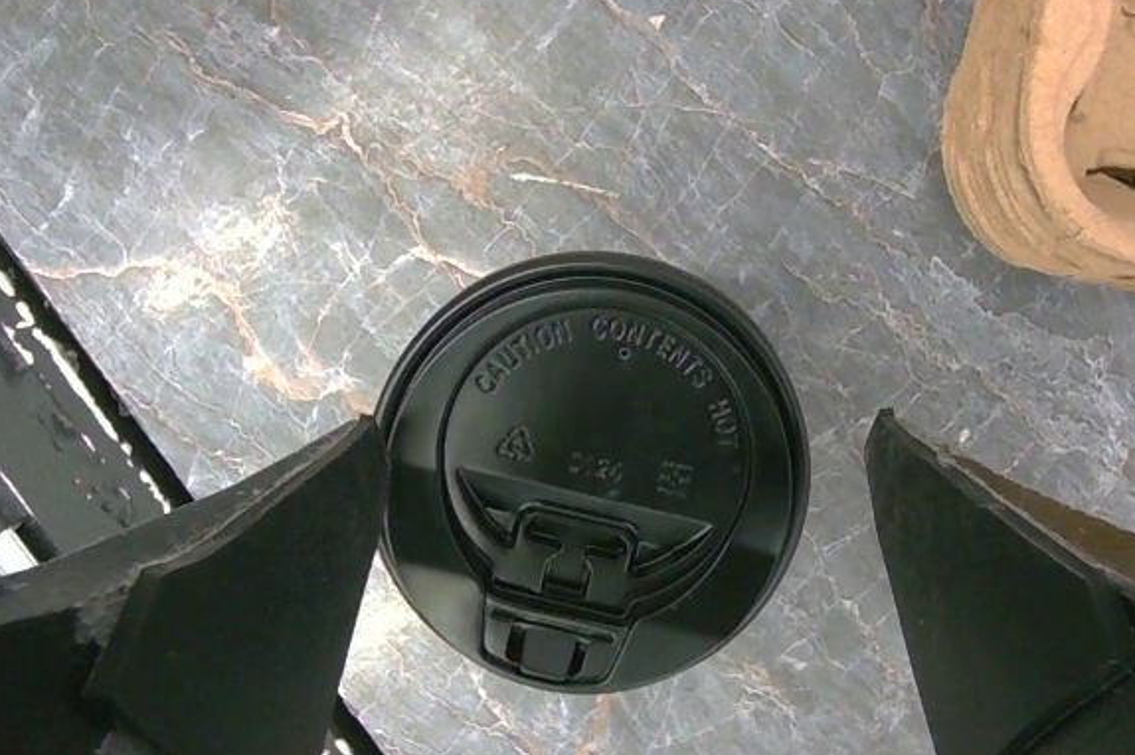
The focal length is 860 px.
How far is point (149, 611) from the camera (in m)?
0.08
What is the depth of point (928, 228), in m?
0.28
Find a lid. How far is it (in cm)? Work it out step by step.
Location: (588, 412)
Edge pixels: (588, 253), (601, 690)
Span in the image = sqrt((601 - 588)^2 + (690 - 253)^2) = 437 px
Actual span: about 8.5 cm
Distance = focal length * actual span / span in the image = 860 * 8.5 / 437 = 16.7 cm
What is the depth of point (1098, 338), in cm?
28.4
